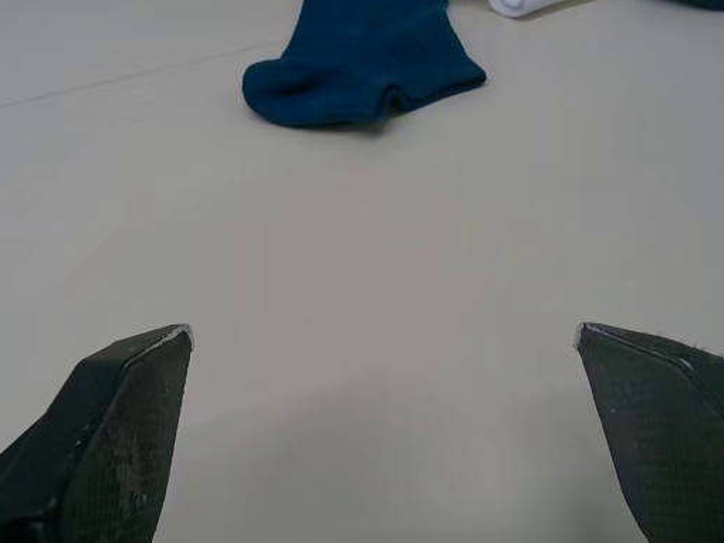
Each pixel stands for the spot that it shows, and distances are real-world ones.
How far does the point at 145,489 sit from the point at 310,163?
0.514 ft

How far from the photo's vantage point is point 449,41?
257 millimetres

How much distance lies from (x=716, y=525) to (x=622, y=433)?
21mm

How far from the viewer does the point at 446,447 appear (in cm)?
11.6

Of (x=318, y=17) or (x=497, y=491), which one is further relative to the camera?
(x=318, y=17)

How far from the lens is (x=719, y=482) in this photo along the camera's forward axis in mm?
66

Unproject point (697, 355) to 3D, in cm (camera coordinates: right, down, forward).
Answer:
(4.4, 1.1, 7.6)

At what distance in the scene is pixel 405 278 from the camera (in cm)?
16.3

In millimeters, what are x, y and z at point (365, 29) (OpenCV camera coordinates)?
(1, -119, 280)

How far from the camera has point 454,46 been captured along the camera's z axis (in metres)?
0.255

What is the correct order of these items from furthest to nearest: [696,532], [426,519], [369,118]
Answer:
1. [369,118]
2. [426,519]
3. [696,532]

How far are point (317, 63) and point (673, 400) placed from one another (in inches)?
8.38

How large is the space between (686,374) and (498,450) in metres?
0.048

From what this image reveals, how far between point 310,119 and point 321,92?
0.018 m

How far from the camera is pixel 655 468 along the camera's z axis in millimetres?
79

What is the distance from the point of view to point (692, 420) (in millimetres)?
70

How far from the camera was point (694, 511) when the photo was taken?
0.230 feet

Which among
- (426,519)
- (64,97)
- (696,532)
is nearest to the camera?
(696,532)

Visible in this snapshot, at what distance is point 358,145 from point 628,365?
6.05 inches

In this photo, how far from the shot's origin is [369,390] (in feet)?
0.427

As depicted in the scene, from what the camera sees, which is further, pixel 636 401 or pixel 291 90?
pixel 291 90

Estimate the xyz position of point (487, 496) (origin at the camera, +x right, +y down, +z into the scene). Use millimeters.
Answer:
(23, 42, 105)
